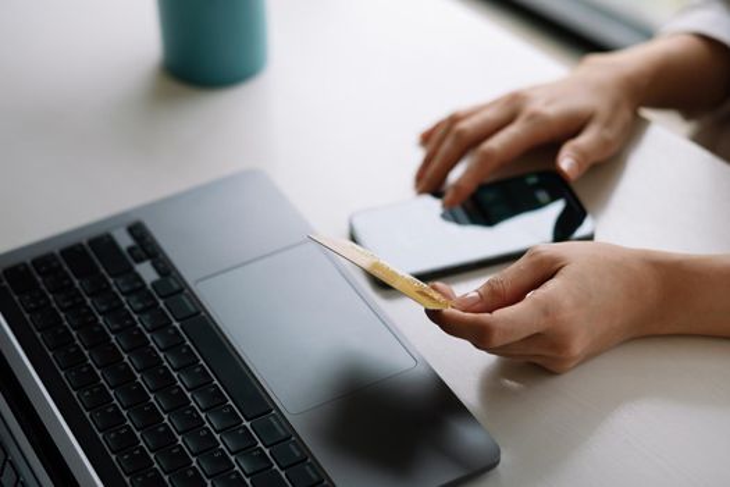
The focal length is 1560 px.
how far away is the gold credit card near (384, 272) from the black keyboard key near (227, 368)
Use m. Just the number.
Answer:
0.105
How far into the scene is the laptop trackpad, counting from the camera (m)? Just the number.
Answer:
0.857
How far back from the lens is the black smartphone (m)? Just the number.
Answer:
0.923
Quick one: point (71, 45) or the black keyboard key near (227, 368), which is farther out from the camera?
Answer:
point (71, 45)
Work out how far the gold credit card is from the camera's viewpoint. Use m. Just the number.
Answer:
0.792
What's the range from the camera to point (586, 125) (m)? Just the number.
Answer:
0.984
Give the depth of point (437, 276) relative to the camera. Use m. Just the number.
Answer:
0.891
